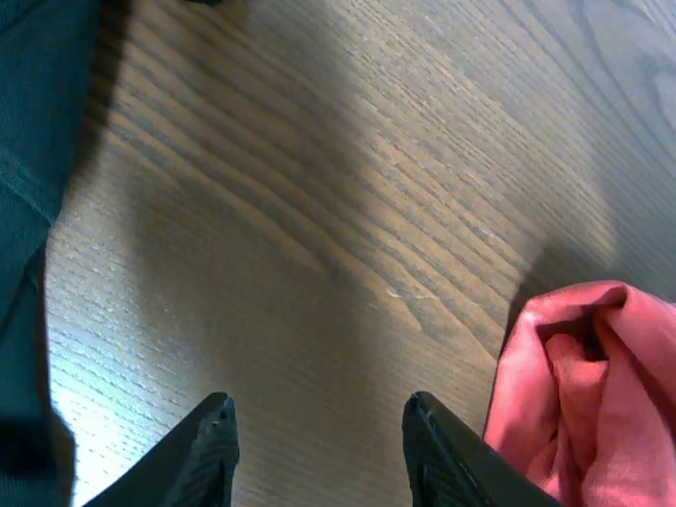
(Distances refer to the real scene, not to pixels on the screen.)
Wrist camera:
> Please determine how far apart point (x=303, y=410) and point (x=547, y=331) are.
5.8 inches.
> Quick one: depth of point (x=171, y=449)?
2.6 inches.
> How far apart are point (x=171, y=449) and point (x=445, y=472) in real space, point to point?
1.6 inches.
